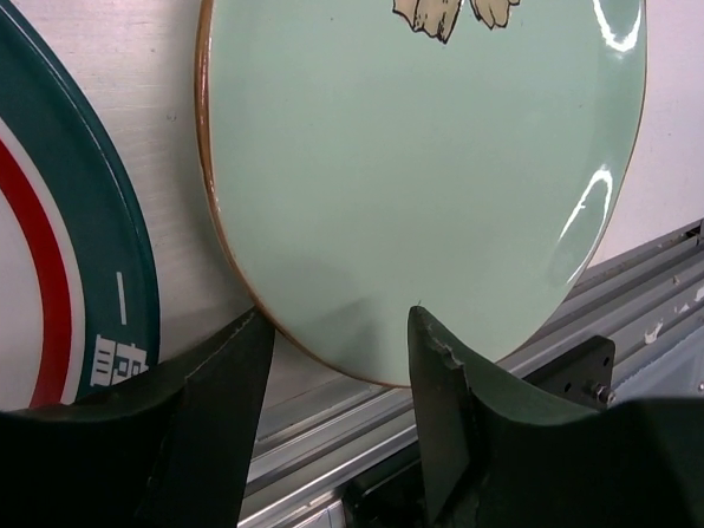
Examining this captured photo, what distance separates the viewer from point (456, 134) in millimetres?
165

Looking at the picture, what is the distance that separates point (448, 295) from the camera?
18.0cm

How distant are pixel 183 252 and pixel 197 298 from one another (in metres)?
0.015

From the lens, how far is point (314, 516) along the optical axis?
7.86 inches

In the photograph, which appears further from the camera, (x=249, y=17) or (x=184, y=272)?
(x=184, y=272)

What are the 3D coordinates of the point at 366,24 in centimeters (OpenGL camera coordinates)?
(0.4, 7.0, -13.6)

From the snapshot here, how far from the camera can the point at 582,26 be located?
19.0 cm

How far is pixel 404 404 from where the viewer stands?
0.214m

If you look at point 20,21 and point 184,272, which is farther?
point 184,272

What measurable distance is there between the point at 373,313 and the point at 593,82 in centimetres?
14.6

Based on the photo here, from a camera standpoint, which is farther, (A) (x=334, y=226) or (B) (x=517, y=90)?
(B) (x=517, y=90)

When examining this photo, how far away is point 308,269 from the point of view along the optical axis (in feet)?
0.468

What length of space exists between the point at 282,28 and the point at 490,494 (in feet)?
0.381

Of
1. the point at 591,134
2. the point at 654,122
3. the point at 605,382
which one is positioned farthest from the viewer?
the point at 605,382

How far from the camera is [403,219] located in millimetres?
161

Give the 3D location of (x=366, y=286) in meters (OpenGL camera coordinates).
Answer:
(0.005, -0.008, -0.157)

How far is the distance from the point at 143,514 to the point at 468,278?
146mm

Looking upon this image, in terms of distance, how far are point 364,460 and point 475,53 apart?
0.172 meters

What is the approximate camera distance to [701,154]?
30.5 cm

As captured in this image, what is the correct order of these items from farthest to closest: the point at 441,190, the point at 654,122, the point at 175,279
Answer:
the point at 654,122 → the point at 441,190 → the point at 175,279

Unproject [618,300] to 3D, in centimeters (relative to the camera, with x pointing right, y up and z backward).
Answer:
(18.1, -2.5, -30.9)

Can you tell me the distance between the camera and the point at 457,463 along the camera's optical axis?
77 mm

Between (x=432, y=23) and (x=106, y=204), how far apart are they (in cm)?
11.3
